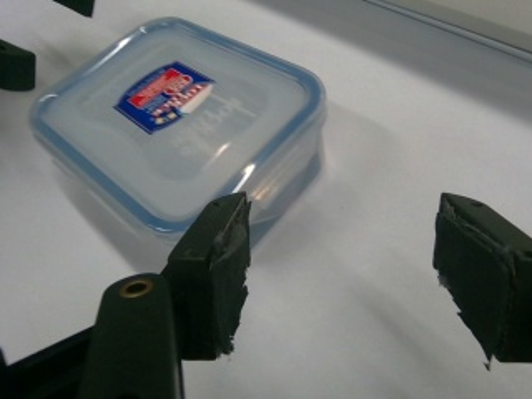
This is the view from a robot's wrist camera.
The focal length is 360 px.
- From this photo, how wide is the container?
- 12.8 centimetres
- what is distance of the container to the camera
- 14.6 centimetres
